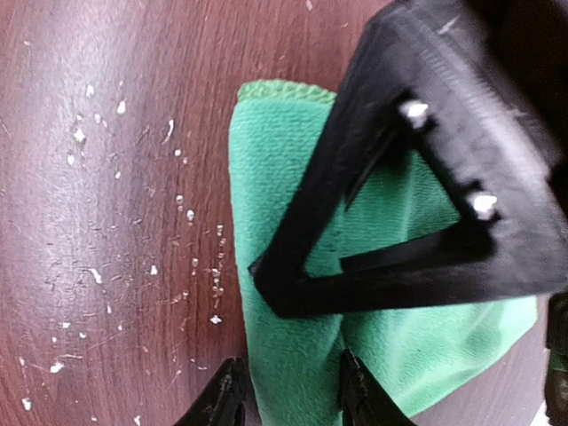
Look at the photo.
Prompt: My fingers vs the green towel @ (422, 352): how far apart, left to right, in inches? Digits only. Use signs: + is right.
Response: +2.3

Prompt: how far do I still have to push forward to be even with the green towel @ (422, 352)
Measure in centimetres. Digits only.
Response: 1.9

